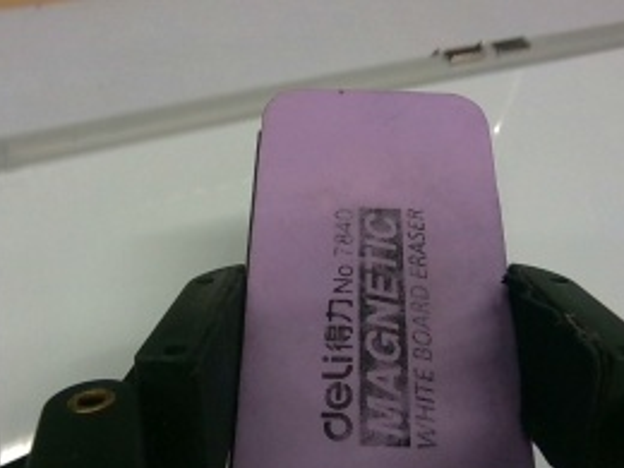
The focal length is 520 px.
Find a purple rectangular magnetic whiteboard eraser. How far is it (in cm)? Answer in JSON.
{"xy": [385, 466], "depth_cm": 7.8}
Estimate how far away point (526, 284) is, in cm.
8.8
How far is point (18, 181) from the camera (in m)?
0.199
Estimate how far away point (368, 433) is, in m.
0.080
